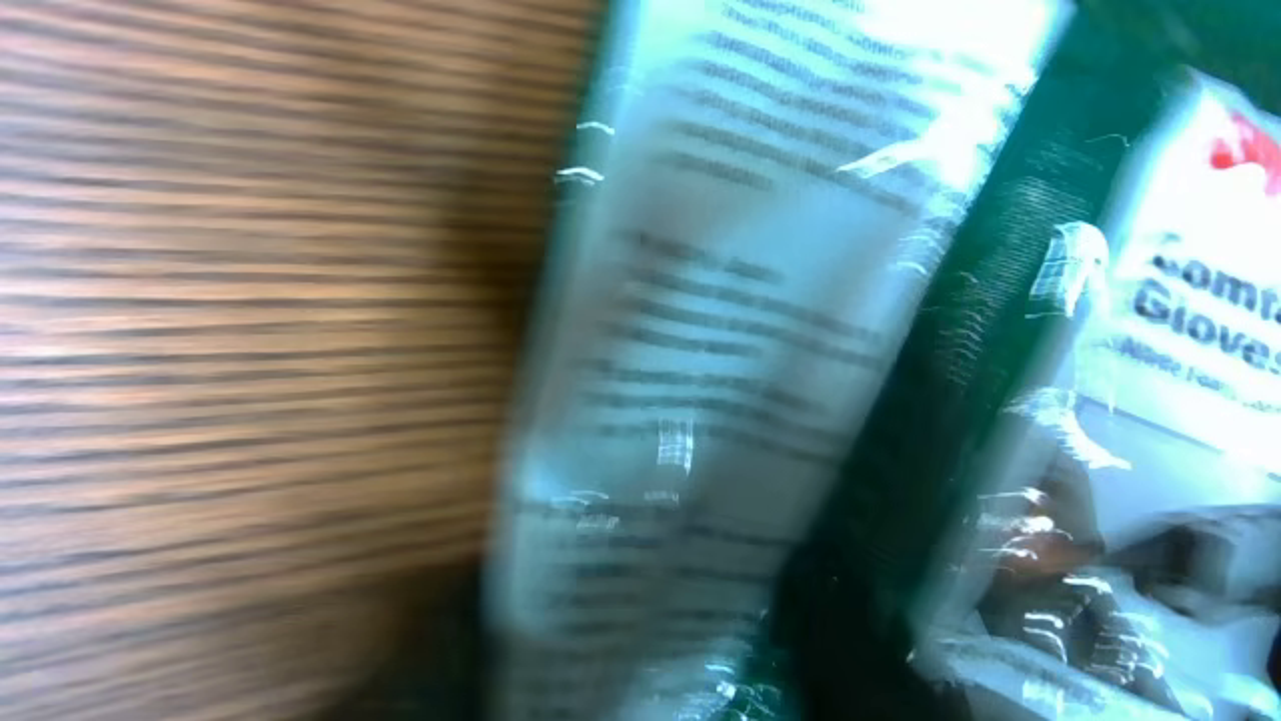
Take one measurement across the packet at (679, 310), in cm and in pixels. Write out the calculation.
Real size: about 4.8 cm
Endpoints: (554, 249), (870, 404)
Size in pixels = sqrt((870 - 554)^2 + (404 - 249)^2) = 352 px
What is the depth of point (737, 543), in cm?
8.6
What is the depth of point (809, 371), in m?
0.086
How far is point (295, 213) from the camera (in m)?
0.074
